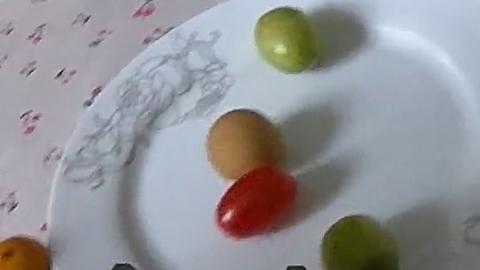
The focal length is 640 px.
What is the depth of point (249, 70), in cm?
29.4
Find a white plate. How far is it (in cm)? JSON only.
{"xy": [426, 123], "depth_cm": 23.5}
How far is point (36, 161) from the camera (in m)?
0.319
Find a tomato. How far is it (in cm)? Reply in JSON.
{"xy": [258, 197], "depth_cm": 22.4}
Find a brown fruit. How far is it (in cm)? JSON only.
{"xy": [244, 139], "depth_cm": 23.7}
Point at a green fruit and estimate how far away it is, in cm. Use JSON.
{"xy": [287, 42], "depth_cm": 26.7}
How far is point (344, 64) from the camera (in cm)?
27.4
